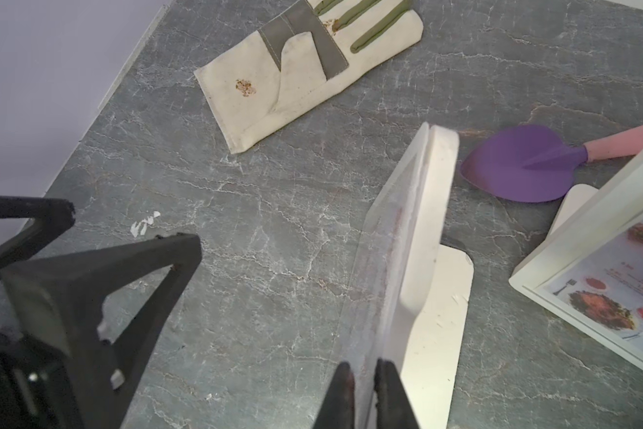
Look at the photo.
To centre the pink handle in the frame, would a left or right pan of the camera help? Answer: right
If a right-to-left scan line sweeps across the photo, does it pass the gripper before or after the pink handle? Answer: after
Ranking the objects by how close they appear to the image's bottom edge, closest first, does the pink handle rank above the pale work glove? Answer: yes
